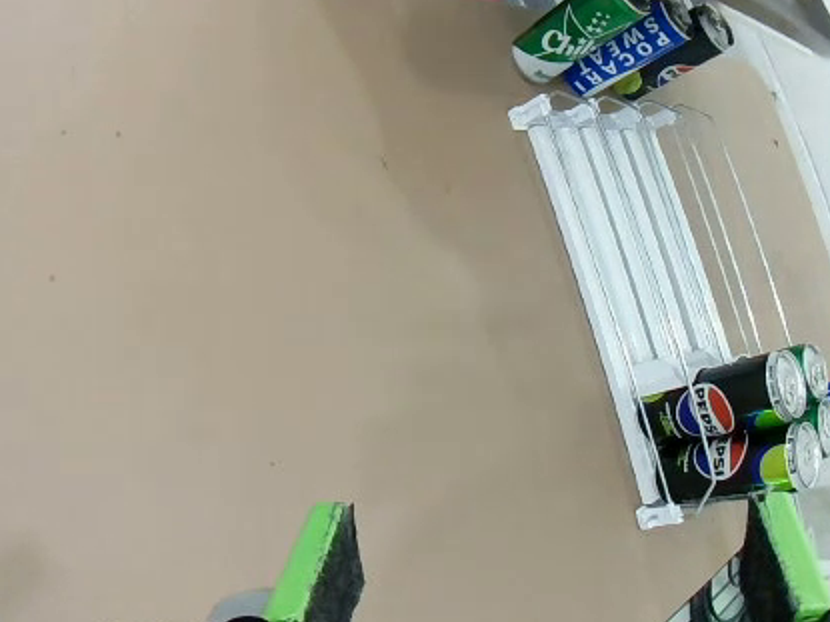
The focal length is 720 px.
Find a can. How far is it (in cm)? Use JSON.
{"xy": [611, 3], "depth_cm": 55.1}
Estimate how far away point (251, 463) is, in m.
0.385
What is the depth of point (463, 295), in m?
0.521
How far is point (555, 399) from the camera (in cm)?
55.5
